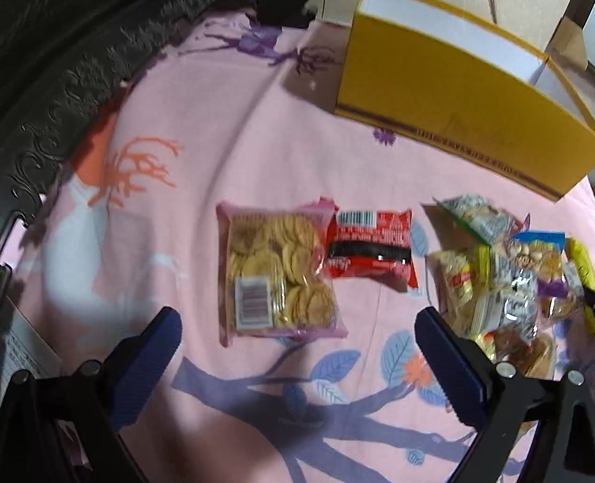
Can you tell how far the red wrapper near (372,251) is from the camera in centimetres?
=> roughly 19.5 centimetres
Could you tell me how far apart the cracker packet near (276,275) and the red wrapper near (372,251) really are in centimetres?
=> roughly 6.8 centimetres
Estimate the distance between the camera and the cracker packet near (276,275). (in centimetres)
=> roughly 17.5 centimetres
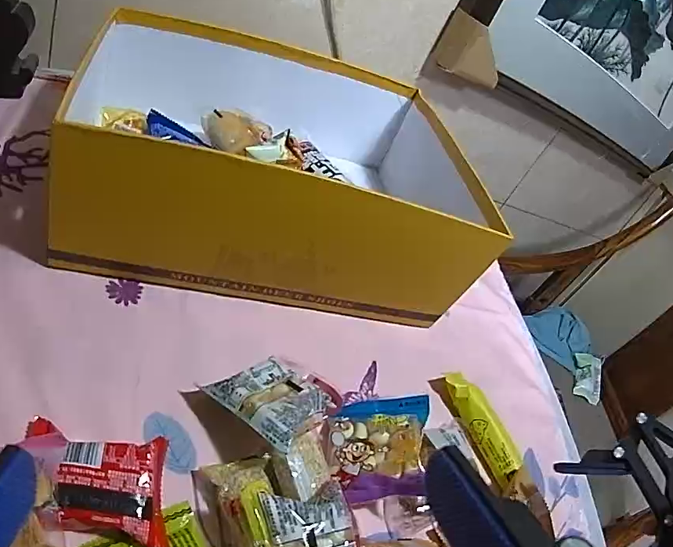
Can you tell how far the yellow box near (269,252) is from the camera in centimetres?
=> roughly 32.4 centimetres
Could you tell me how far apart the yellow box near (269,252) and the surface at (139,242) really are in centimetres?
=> roughly 8.7 centimetres
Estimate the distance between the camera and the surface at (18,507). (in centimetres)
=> roughly 8.1 centimetres
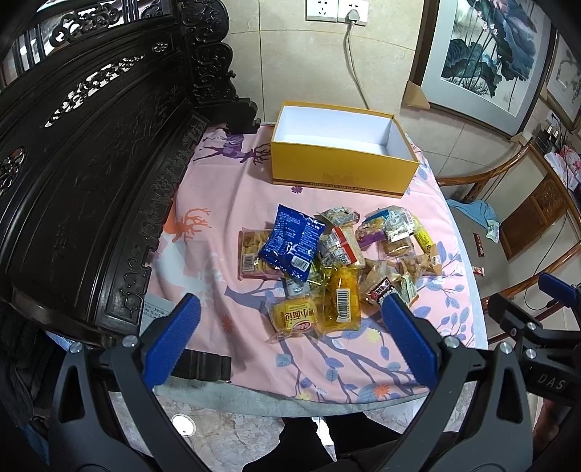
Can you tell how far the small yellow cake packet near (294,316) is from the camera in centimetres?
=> roughly 31.7 centimetres
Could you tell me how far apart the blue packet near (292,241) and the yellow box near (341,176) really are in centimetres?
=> roughly 20.6 centimetres
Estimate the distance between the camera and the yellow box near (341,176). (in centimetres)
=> roughly 48.0 centimetres
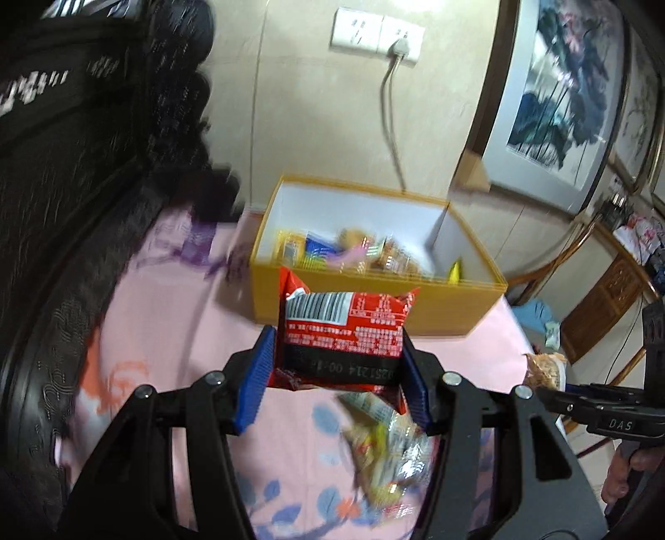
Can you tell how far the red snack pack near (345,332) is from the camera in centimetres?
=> roughly 10.1 centimetres
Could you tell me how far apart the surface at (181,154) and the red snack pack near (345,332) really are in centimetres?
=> roughly 45.5 centimetres
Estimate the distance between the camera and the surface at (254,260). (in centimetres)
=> roughly 25.2 centimetres
